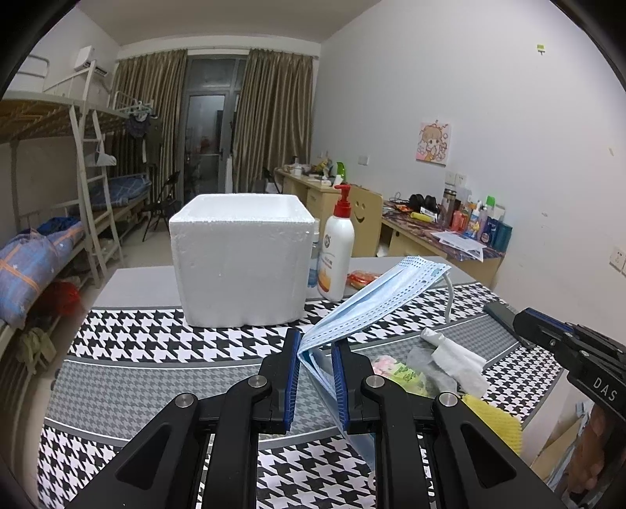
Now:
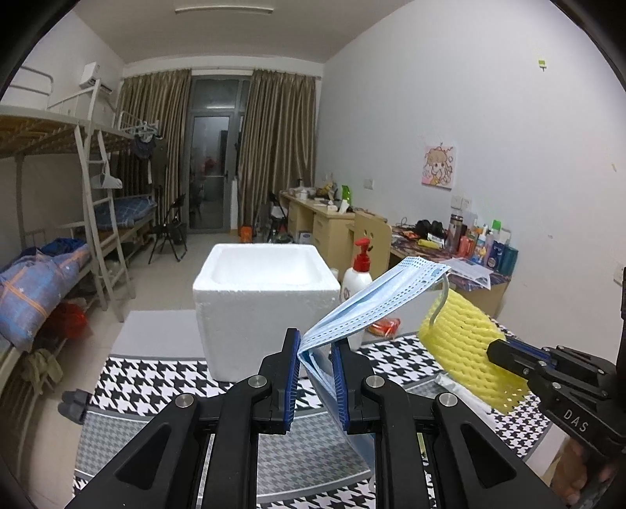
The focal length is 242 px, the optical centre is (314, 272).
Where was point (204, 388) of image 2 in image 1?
[178, 333]
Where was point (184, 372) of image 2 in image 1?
[161, 319]
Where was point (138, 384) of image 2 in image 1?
[115, 332]
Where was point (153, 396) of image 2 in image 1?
[127, 342]
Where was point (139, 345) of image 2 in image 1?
[120, 298]
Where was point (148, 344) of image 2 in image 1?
[128, 296]
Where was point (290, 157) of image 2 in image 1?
[286, 135]
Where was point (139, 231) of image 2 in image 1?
[134, 210]
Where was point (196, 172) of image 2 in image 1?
[191, 151]
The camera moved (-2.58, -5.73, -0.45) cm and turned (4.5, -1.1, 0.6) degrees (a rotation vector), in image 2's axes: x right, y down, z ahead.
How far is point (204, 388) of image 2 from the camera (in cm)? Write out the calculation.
In image 1: (178, 333)
Lens distortion: too large to triangulate
Depth by eye ≈ 29.9 cm
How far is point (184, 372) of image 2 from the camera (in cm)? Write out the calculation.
In image 1: (161, 319)
Lens distortion: too large to triangulate
Depth by eye ≈ 31.7 cm
